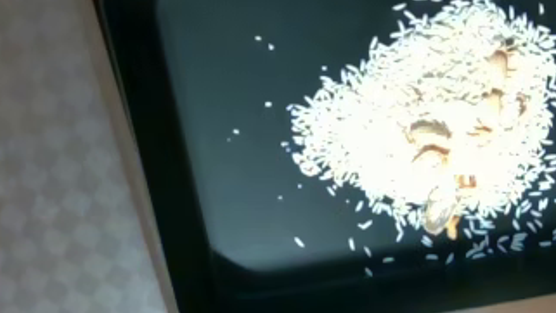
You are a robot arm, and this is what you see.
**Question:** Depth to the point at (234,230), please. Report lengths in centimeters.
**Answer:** Roughly 30.1 centimeters.

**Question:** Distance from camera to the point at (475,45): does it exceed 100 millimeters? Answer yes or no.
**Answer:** Yes.

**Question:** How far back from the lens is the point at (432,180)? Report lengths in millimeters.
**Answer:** Roughly 282 millimeters.

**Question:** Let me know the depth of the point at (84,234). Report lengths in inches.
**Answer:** Roughly 12.2 inches.

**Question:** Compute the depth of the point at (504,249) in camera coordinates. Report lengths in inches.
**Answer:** Roughly 11.2 inches.

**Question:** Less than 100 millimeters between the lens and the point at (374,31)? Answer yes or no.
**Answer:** No.

